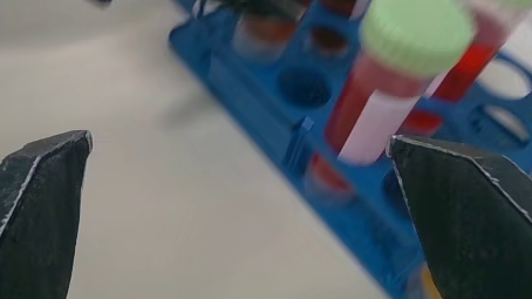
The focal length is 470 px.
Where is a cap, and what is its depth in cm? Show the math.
Pixel: (417, 31)
Edge pixels: (370, 6), (462, 52)
Apparent span = √((462 − 370)² + (52 − 6)²) = 103 px
Real span ≈ 3.2 cm
Distance from the camera = focal length × real span / apparent span = 470 × 3.2 / 103 = 14.6 cm
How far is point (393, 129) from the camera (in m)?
0.180
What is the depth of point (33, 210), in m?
0.069
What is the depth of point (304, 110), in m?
0.216
